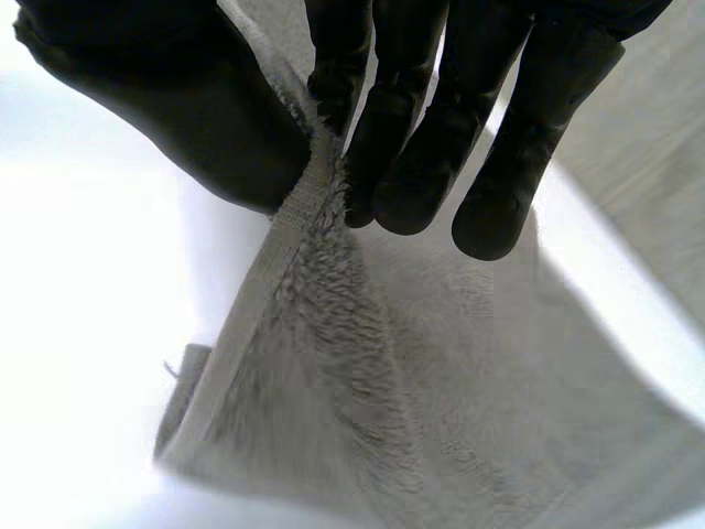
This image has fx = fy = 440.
Query: Which is the closer of the two, the surface at <670, 204> or the surface at <641, 407>?
Result: The surface at <641, 407> is the nearer one.
Query: what depth is the surface at <703, 367> at
Result: About 461 mm from the camera.
Query: Along the viewing direction, how far away is the surface at <646, 229>?
Result: The depth is 550 mm.
Query: How far is the surface at <661, 311> away from the surface at <670, 204>?
Result: Best guess: 134 mm.
Query: Compute the depth of the surface at <694, 190> in camera coordinates.
Result: About 506 mm.
Query: What is the distance between the camera and the surface at <661, 311>?
Result: Roughly 499 mm from the viewpoint.
Query: Report the depth value at the surface at <661, 129>.
Result: 535 mm from the camera.
